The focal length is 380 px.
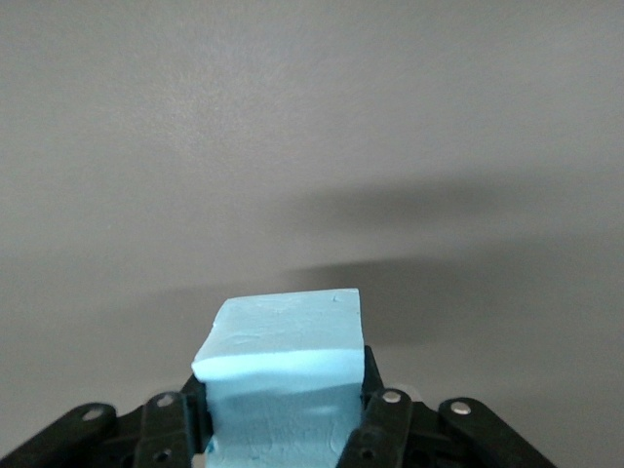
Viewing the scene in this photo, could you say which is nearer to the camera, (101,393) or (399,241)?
(399,241)

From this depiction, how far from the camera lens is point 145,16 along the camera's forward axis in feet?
0.808

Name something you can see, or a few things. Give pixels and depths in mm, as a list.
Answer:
- blue block (284, 374): 129 mm

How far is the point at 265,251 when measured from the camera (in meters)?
0.281

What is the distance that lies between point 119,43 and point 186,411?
0.247 meters

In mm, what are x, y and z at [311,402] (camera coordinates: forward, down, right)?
(132, 57, -1)

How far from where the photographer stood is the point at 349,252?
280 mm

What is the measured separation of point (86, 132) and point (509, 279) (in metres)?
0.325

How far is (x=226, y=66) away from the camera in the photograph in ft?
0.827

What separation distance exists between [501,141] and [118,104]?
266mm

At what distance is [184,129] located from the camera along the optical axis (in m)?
0.263

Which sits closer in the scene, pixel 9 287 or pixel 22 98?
pixel 22 98

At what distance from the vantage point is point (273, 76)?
0.253 metres

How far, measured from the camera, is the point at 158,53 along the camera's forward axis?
0.825ft

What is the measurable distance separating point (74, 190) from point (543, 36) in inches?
13.36

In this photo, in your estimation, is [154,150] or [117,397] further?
[117,397]

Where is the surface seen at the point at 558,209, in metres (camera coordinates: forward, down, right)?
(0.267, -0.021, 0.173)

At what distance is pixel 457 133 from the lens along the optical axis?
0.844 ft
